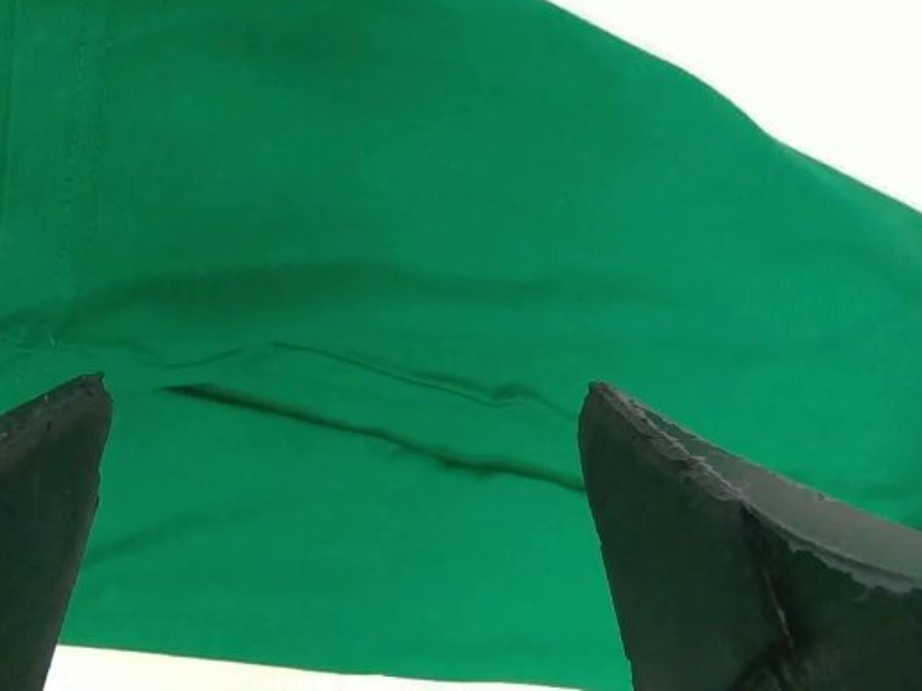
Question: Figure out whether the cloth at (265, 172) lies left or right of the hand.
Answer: Left

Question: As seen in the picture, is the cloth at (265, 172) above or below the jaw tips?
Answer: Above

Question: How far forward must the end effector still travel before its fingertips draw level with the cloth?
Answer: Approx. 7.5cm

